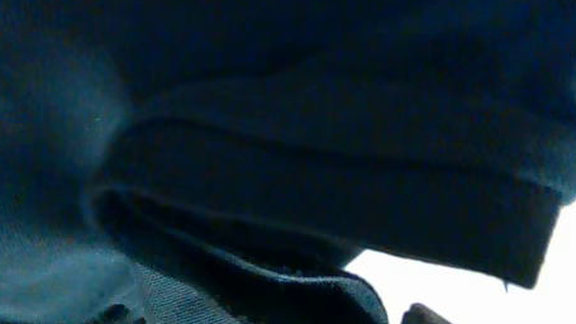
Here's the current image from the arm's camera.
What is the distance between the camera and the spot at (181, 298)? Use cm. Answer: 10.2
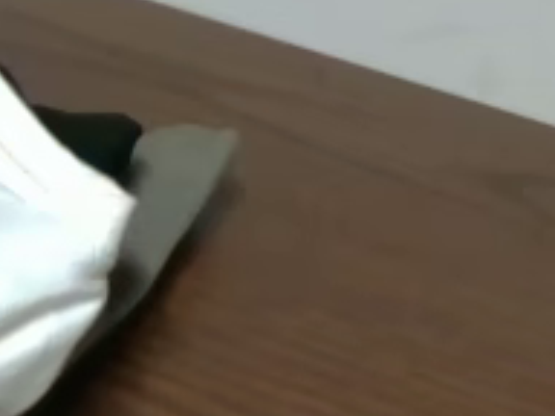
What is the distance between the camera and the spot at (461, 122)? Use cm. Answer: 58.2
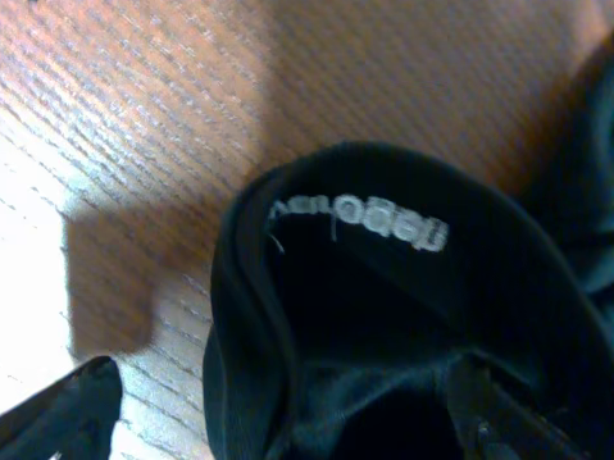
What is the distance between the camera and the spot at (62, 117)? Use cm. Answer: 9.1
